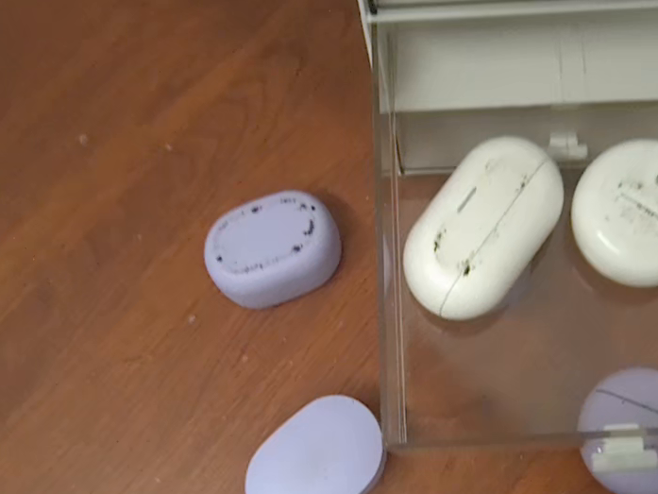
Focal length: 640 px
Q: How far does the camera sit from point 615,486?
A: Approximately 221mm
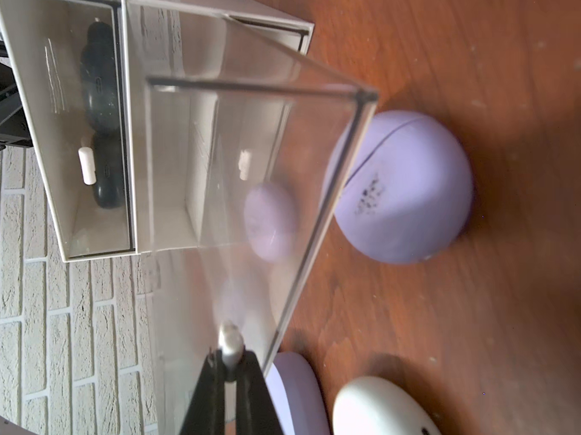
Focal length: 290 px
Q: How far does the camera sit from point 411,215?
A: Approximately 89mm
